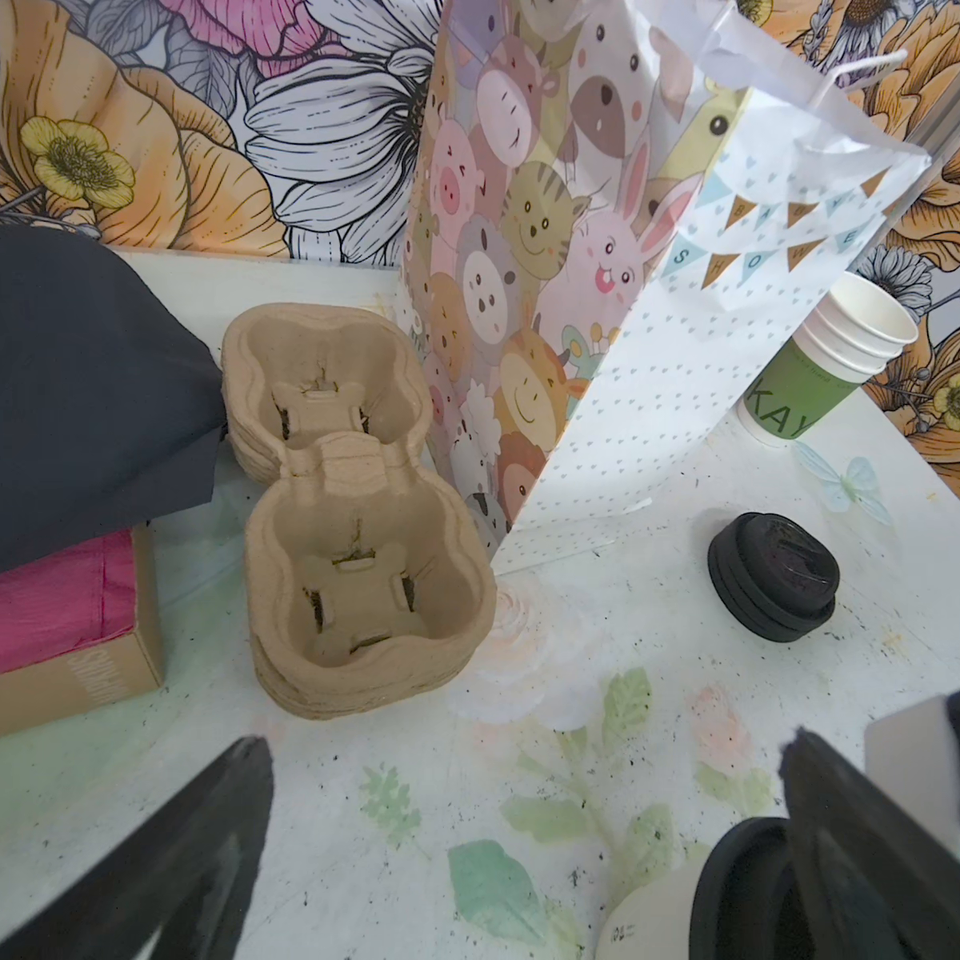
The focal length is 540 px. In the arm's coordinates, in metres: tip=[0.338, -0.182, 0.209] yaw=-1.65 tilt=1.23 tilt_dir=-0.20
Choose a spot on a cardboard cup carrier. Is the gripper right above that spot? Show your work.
Cardboard cup carrier: at (370, 588)
Going straight down, the gripper lands at: (379, 906)
Offset right in the image ≈ -0.031 m
Offset up in the image ≈ 0.120 m
Image right, in the arm's axes = (cos(yaw), sin(yaw)) = (cos(-1.65), sin(-1.65)) = (-0.079, -0.997)
Image up, in the arm's axes = (-sin(yaw), cos(yaw)) = (0.997, -0.079)
Move = offset right × image right + offset up × image up = -0.031 × (-0.079, -0.997) + 0.120 × (0.997, -0.079) = (0.122, 0.021) m
Goal = tip + move = (0.338, -0.182) + (0.122, 0.021) = (0.460, -0.161) m
Distance to move = √(0.122² + 0.021²) = 0.124 m
Lined up (within 0.02 m)? 0.124 ≥ 0.02, so no
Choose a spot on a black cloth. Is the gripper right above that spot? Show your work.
Black cloth: at (2, 405)
Going straight down, the gripper lands at: (379, 906)
Offset right in the image ≈ -0.211 m
Offset up in the image ≈ 0.166 m
Image right, in the arm's axes = (cos(yaw), sin(yaw)) = (cos(-1.65), sin(-1.65)) = (-0.079, -0.997)
Image up, in the arm's axes = (-sin(yaw), cos(yaw)) = (0.997, -0.079)
Move = offset right × image right + offset up × image up = -0.211 × (-0.079, -0.997) + 0.166 × (0.997, -0.079) = (0.182, 0.197) m
Goal = tip + move = (0.338, -0.182) + (0.182, 0.197) = (0.520, 0.015) m
Distance to move = √(0.182² + 0.197²) = 0.268 m
Lined up (within 0.02 m)? 0.268 ≥ 0.02, so no
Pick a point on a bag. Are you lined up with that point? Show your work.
Bag: at (658, 182)
Going straight down, the gripper lands at: (379, 906)
Offset right in the image ≈ 0.033 m
Offset up in the image ≈ 0.158 m
Image right, in the arm's axes = (cos(yaw), sin(yaw)) = (cos(-1.65), sin(-1.65)) = (-0.079, -0.997)
Image up, in the arm's axes = (-sin(yaw), cos(yaw)) = (0.997, -0.079)
Move = offset right × image right + offset up × image up = 0.033 × (-0.079, -0.997) + 0.158 × (0.997, -0.079) = (0.155, -0.045) m
Goal = tip + move = (0.338, -0.182) + (0.155, -0.045) = (0.493, -0.227) m
Distance to move = √(0.155² + (-0.045)²) = 0.161 m
Lined up (within 0.02 m)? 0.161 ≥ 0.02, so no
